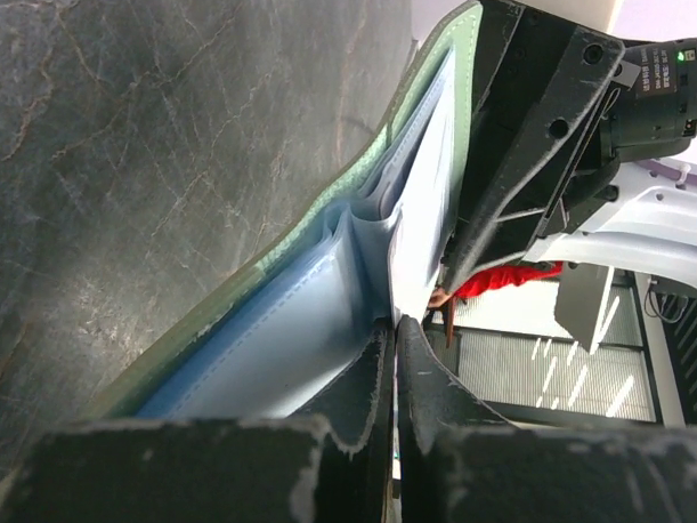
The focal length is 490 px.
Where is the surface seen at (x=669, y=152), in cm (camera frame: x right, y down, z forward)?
(19.5, -6.6, 27.9)

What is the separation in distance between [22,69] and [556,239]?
0.379 meters

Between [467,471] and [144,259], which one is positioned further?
[144,259]

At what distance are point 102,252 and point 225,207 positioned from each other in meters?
0.068

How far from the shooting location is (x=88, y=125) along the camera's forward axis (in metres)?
0.132

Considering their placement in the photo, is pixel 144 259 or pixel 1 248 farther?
pixel 144 259

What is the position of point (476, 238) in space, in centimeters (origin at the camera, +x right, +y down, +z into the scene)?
(4.9, -0.9, 18.5)

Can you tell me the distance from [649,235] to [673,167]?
0.225 ft

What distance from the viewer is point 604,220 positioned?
355 millimetres

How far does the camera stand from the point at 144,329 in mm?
162

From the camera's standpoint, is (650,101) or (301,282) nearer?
(301,282)

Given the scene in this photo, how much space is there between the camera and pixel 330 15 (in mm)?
302

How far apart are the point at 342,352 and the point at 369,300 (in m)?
0.017

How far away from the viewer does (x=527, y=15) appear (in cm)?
20.3

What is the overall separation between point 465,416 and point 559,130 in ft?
0.519

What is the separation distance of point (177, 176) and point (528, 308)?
441.3cm

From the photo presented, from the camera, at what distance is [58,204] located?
4.96 inches

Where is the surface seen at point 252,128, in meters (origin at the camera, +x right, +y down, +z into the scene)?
(-0.041, -0.057, 0.219)

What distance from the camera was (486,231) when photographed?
0.631 ft

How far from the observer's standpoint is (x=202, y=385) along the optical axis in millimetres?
112

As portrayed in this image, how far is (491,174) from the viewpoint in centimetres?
20.1

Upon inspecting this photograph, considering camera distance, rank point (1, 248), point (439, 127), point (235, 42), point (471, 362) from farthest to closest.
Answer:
point (471, 362)
point (235, 42)
point (439, 127)
point (1, 248)

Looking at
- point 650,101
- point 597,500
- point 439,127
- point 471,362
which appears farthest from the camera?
point 471,362
